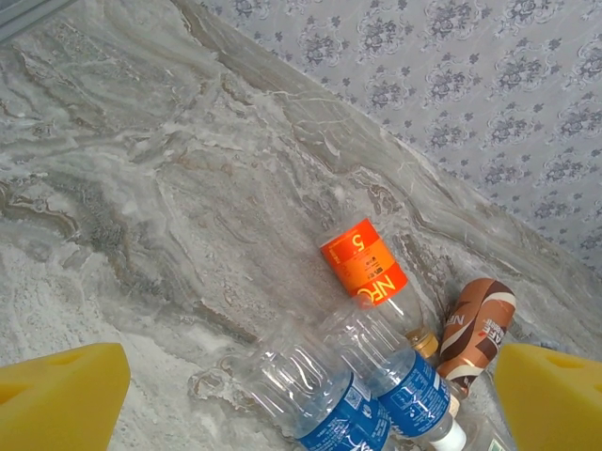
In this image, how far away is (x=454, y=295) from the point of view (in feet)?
1.537

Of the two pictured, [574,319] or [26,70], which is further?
[574,319]

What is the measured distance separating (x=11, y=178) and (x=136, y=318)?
15.3 cm

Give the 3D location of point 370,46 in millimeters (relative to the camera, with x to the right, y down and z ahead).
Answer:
(88, -244, 498)

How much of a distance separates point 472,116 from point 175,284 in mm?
465

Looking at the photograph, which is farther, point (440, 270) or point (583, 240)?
point (583, 240)

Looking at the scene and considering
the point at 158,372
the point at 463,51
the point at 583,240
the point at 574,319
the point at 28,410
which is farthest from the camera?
the point at 583,240

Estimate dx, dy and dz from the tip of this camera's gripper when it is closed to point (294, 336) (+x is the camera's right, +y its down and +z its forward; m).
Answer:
(-0.009, 0.049, 0.187)

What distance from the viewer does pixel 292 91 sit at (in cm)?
50.4

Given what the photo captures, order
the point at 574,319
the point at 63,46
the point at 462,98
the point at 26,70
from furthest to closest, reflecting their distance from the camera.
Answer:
the point at 574,319 → the point at 462,98 → the point at 63,46 → the point at 26,70

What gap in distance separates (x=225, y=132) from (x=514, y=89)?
1.255 feet

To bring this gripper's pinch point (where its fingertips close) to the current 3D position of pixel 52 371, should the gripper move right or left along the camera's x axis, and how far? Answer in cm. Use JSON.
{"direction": "left", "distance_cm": 5.3}

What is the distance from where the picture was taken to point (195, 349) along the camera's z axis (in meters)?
0.301

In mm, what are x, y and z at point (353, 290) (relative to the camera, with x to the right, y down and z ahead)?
(47, 64, 364)

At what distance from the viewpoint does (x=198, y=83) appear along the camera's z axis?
0.433 metres

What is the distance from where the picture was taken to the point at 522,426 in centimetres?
8.3

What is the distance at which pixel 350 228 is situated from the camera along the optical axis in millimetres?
355

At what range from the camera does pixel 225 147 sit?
40.8 centimetres

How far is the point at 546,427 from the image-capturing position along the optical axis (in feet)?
0.244

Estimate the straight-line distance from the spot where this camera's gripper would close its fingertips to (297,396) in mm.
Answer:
202

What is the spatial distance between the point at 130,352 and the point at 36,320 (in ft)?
0.224

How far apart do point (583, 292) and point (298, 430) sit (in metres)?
0.582

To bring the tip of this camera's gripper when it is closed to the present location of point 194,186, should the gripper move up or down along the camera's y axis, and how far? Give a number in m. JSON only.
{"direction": "up", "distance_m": 0.075}

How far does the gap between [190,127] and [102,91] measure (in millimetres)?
90

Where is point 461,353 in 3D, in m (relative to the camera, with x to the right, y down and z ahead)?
(0.161, 0.132, 0.378)

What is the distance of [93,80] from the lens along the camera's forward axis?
1.217ft

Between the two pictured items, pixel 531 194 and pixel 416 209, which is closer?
pixel 416 209
